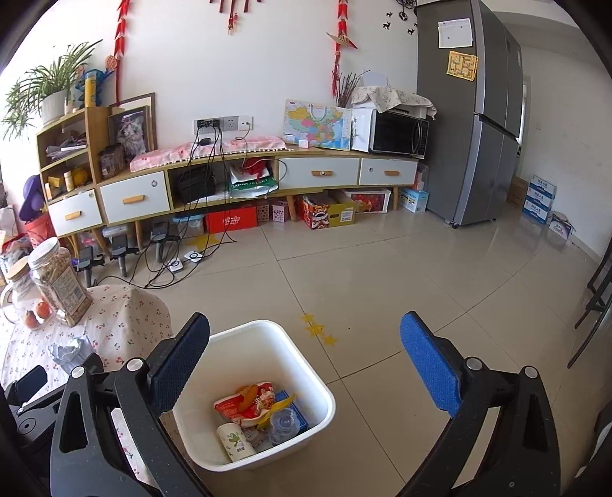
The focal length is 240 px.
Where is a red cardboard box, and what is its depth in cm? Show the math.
Pixel: (241, 218)
Edges: (206, 224), (257, 215)
Size in the image = √((257 − 206)² + (224 − 215)²) = 52 px
Actual size ≈ 27.7 cm
Distance from the camera = focal length × actual size / size in the image = 240 × 27.7 / 52 = 127.8 cm
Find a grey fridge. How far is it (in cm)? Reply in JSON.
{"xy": [472, 147], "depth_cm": 109.7}
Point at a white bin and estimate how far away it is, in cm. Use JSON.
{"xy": [253, 353], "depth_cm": 41.7}
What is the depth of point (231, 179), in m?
1.112
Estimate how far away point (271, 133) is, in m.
1.254
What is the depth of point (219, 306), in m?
0.772
